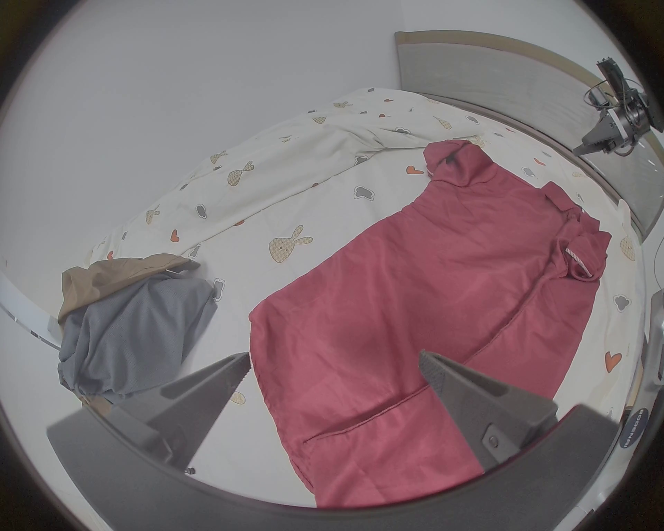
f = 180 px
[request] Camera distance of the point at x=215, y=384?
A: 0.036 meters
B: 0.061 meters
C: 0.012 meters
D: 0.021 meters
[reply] B
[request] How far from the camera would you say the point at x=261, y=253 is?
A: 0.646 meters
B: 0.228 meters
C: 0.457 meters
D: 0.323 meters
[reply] D
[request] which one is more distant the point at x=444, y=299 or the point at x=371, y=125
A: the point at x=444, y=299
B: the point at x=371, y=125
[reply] B
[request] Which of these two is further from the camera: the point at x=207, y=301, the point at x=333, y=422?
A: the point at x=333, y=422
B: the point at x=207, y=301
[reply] B
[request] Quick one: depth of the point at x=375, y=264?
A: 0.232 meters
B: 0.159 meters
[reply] A
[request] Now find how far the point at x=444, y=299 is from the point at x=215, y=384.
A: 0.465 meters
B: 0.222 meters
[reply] B
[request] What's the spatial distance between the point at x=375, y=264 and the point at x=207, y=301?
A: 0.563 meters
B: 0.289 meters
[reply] B
